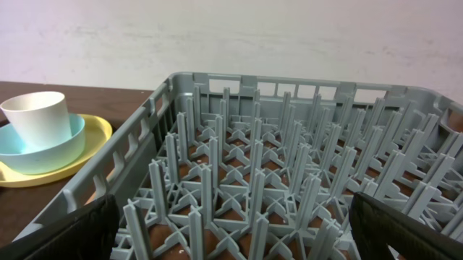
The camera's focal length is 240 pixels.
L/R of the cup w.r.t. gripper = left
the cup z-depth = 31cm
